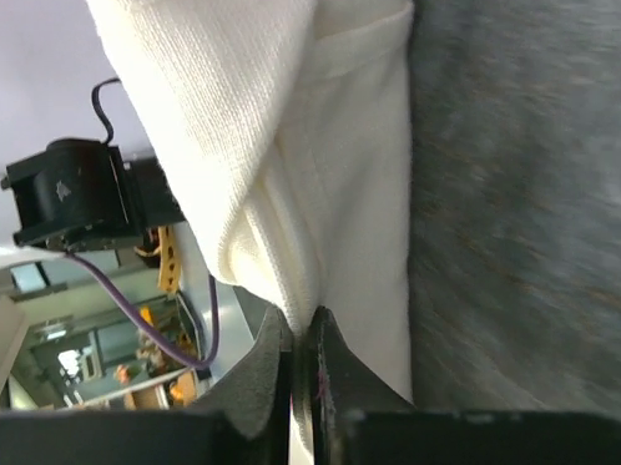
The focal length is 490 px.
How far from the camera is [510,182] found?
0.123 metres

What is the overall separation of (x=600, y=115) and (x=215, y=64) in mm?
79

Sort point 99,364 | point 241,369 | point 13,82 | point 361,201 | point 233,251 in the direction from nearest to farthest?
point 241,369
point 233,251
point 361,201
point 13,82
point 99,364

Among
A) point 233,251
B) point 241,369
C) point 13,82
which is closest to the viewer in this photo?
point 241,369

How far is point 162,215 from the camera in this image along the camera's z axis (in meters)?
0.419

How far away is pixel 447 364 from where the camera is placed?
168mm

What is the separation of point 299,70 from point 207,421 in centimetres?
9.2

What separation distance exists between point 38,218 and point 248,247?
0.316 meters

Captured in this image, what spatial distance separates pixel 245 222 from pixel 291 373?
38mm

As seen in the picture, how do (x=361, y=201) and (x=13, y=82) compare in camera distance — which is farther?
(x=13, y=82)

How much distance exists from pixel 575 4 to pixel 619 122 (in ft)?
0.083

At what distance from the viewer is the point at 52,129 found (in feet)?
2.304

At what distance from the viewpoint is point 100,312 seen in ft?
11.404

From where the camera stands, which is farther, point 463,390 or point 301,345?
point 463,390

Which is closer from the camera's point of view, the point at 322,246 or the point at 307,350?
the point at 307,350

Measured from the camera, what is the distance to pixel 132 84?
10.5cm

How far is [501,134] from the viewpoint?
0.122 meters

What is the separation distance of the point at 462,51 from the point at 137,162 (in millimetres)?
344

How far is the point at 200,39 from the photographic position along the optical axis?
103 millimetres

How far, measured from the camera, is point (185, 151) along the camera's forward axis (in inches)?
4.25

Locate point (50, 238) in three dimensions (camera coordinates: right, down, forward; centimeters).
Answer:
(-20.0, 0.5, 37.2)

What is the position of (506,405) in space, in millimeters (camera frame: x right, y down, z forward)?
(59, 52, 143)

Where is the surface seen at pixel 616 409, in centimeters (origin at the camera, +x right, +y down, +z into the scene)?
(7.0, 4.0, 10.8)
